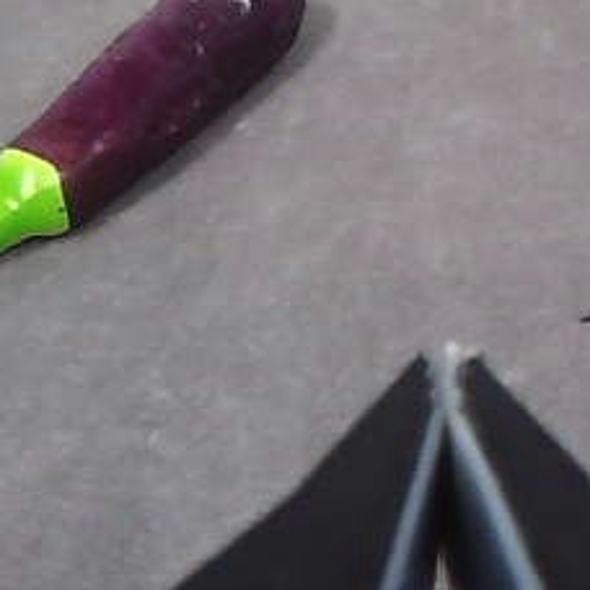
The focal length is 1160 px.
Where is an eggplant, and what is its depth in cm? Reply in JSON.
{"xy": [231, 16], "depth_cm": 39.1}
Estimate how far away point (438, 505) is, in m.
0.113
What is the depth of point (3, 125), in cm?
40.2
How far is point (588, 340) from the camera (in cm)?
30.4
